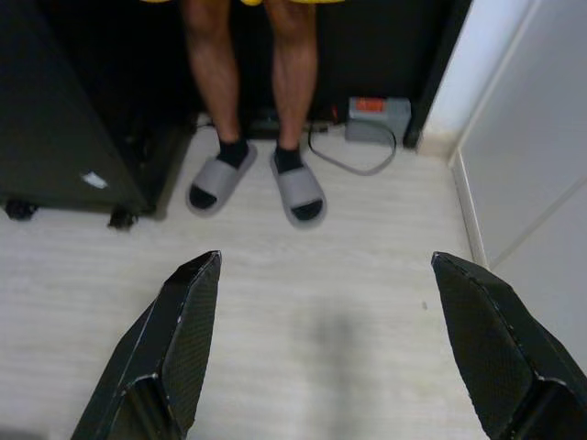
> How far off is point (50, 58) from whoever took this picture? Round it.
54 cm
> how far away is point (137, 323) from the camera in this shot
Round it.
8 cm
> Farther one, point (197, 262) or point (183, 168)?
Point (183, 168)
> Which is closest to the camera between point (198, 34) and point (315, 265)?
Point (198, 34)
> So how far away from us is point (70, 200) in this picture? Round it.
88 cm
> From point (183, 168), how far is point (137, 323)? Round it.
102 cm
